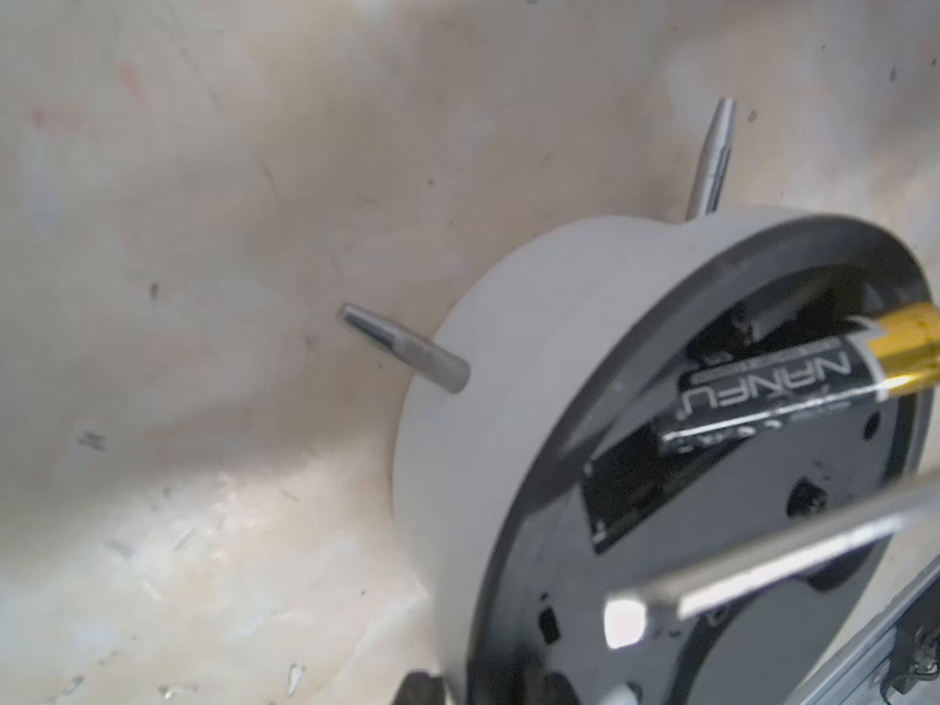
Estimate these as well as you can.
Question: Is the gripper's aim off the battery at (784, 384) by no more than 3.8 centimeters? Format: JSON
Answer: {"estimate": false}

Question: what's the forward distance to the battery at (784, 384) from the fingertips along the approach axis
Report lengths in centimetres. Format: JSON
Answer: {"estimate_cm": 1.5}

